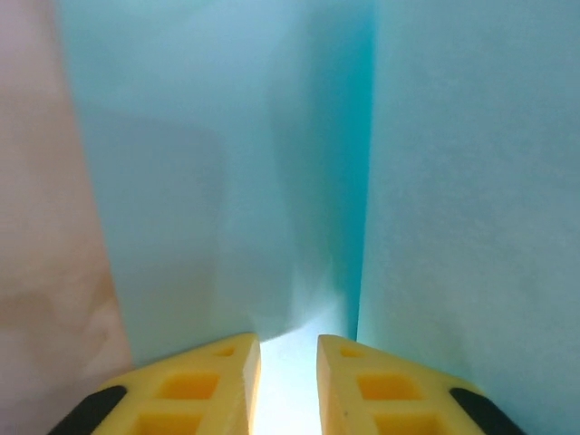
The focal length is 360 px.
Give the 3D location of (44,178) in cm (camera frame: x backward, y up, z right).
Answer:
(-5.6, 0.7, -3.8)

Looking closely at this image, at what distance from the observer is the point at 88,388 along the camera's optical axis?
72 millimetres

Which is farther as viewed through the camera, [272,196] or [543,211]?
[272,196]

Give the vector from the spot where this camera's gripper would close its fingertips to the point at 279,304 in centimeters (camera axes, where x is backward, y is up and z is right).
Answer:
(-0.2, 1.2, -0.2)

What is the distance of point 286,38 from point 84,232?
54mm

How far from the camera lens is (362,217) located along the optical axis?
0.103 metres

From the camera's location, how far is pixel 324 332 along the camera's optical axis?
0.111 m

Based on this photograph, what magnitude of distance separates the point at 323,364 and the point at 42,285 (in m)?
0.057

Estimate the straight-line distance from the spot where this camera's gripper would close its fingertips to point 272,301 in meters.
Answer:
0.014

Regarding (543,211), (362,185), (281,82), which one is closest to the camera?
(543,211)

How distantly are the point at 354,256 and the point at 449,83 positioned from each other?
2.26 inches

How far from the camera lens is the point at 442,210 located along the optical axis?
67mm

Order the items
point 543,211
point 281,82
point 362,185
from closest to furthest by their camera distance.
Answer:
point 543,211 → point 281,82 → point 362,185

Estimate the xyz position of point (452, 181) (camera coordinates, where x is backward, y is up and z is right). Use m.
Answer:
(-0.064, 0.007, 0.031)

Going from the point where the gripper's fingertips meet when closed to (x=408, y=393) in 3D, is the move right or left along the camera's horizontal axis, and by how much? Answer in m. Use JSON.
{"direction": "right", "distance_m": 0.023}

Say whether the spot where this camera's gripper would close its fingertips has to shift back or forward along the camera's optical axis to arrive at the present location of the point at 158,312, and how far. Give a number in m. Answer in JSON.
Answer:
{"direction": "back", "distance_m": 0.018}

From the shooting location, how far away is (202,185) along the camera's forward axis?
7.2 centimetres

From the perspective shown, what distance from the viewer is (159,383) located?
6.6 cm

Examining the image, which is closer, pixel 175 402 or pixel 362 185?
pixel 175 402

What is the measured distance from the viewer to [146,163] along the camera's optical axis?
6.4cm

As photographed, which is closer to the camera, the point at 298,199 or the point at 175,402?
the point at 175,402

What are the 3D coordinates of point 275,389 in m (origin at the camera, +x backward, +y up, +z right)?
(-0.107, -0.051, -0.002)

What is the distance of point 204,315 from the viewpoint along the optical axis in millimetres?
83

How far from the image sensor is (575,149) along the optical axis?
47 mm

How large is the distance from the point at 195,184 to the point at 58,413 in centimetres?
5.3

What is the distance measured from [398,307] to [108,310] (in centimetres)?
6.2

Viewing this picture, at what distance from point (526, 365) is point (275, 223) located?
0.055 m
